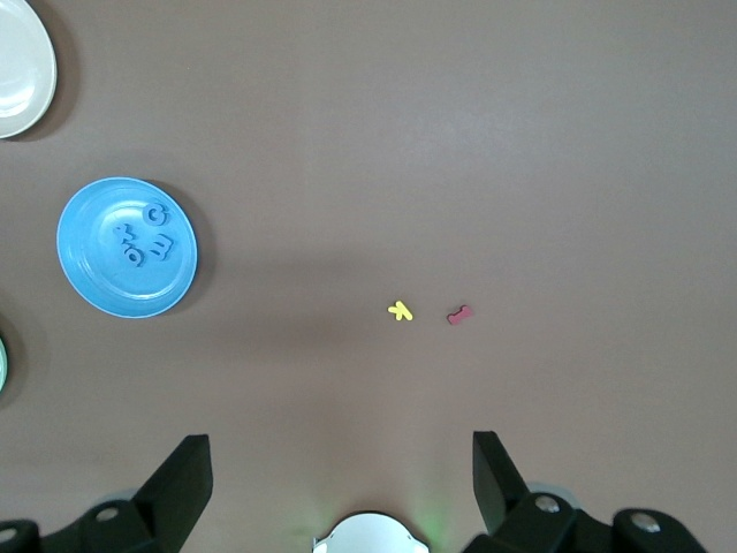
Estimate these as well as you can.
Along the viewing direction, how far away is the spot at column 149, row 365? 67.8cm.
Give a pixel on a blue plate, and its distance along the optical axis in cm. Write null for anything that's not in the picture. column 105, row 288, 64.0cm
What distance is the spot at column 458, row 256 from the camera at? 63.0cm.
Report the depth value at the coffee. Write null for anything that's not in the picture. null
